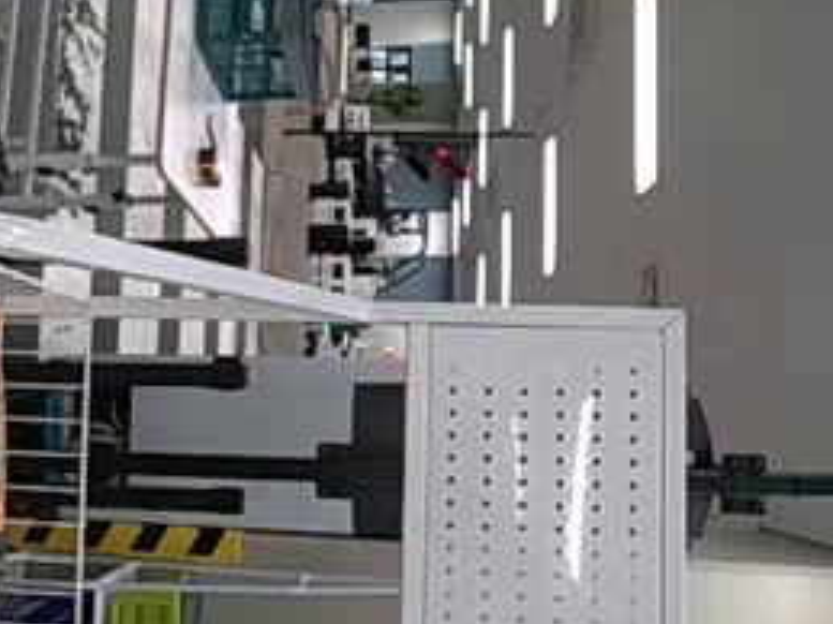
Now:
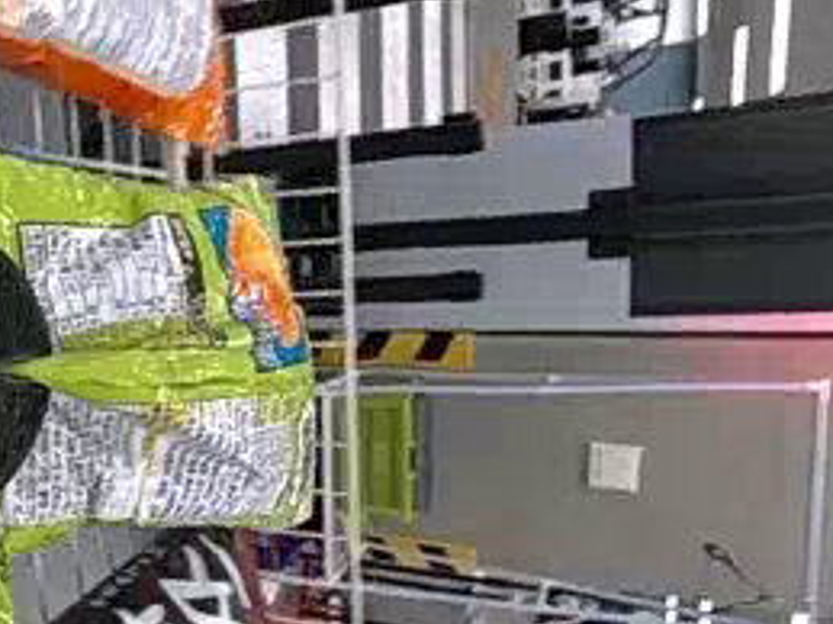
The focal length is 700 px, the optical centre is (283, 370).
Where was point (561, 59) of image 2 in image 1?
[342, 260]
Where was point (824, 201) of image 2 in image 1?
hidden
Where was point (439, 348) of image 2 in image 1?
[209, 544]
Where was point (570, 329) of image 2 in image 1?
[324, 530]
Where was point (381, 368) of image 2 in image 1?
[156, 561]
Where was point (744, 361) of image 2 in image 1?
hidden
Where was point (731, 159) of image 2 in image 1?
hidden
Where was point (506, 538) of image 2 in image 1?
out of view
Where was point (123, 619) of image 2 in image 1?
out of view
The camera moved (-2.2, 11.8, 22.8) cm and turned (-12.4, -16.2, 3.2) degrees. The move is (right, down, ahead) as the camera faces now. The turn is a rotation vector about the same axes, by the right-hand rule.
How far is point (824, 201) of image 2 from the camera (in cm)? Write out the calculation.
Match in image 1: hidden, so can't triangulate
Depth ≈ 101.7 cm
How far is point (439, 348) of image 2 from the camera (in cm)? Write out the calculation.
Match in image 1: (209, 544)
Lens distortion: small
Without the rotation = (209, 544) rotated by (12.4, 16.2, -3.2) degrees = (414, 387)
Parallax in y = 387 − 348 = 39 px
Pixels from centre = 387 − 370 = 17 px
Depth = (focal length × move down − pixels from centre × move ahead) ÷ parallax = (700 × 11.8 − 17 × 22.8) ÷ 39 = (8260 − 387.6) ÷ 39 = 7872.4 ÷ 39 = 201.9 cm
